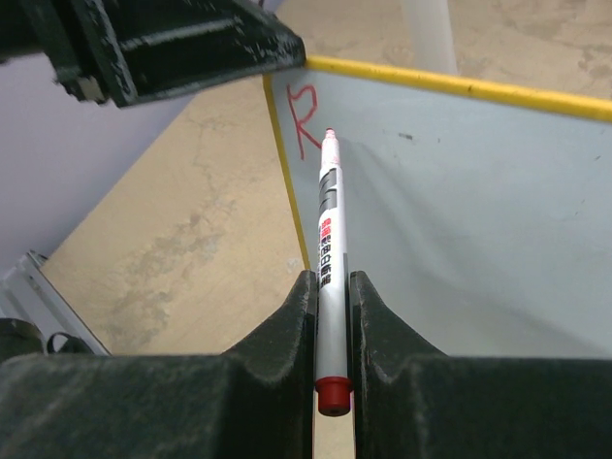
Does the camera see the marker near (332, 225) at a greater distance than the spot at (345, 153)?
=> No
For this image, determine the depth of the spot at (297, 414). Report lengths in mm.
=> 71 millimeters
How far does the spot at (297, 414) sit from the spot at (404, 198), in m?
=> 0.157 meters
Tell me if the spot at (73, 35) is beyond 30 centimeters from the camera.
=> No
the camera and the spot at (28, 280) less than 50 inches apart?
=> Yes
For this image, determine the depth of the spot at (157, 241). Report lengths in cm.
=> 51.6 centimeters
